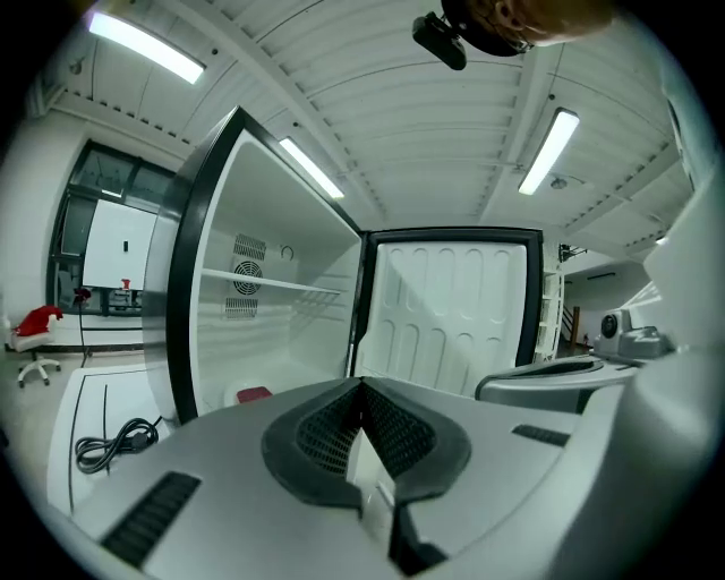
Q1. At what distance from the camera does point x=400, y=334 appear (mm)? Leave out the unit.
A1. 402

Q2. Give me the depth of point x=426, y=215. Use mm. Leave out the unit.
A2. 3316

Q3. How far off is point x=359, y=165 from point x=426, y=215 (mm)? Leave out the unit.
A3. 1794

